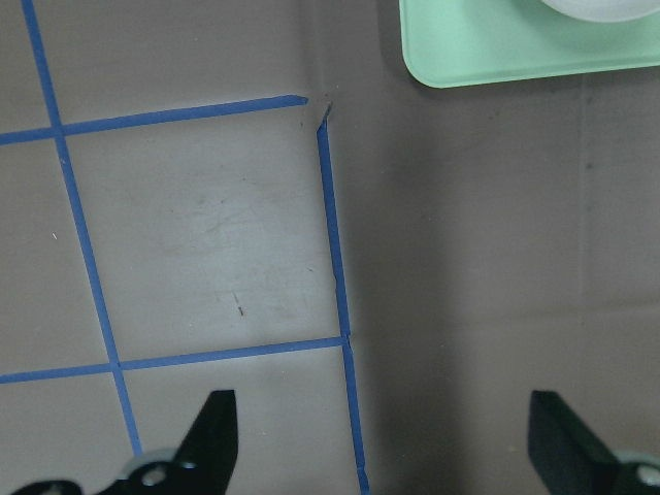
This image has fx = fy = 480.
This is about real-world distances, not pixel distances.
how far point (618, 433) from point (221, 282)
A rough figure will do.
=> About 46cm.
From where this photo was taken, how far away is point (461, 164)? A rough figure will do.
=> Looks like 45cm.
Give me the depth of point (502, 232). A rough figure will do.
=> Close to 47cm.
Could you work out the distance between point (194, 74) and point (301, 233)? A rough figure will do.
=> It's about 17cm.
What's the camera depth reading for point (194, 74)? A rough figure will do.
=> Around 43cm.
